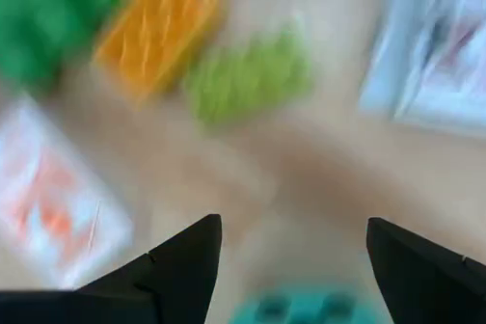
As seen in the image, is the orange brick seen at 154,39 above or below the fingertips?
above
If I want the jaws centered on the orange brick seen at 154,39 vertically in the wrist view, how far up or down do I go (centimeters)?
up by 6.4
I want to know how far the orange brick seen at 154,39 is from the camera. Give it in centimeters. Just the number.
14.9
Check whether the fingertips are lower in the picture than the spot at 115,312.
no
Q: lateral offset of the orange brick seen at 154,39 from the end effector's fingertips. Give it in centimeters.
left by 6.3
